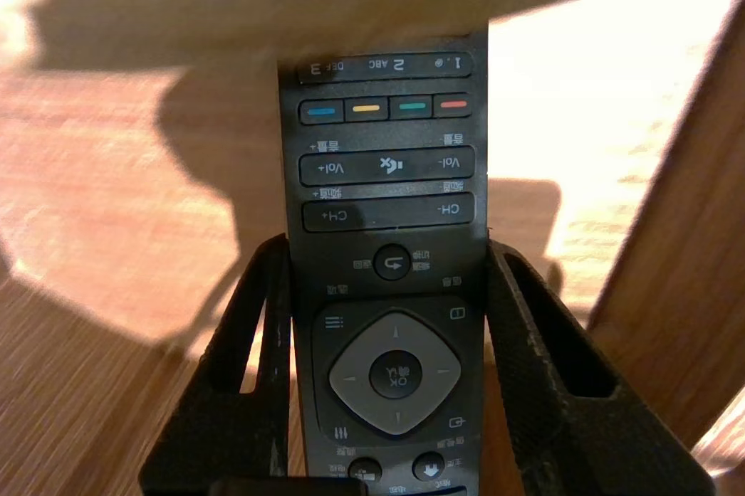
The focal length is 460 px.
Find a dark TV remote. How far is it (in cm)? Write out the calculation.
Location: (389, 178)
Edges: (293, 273), (483, 272)
Apparent size = √((483 - 293)² + (273 - 272)²) = 190 px
Real size ≈ 4.4 cm
Distance = focal length · real size / apparent size = 460 · 4.4 / 190 = 10.7 cm
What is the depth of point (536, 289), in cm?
9.6
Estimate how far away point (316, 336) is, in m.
0.10
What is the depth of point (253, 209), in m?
0.17
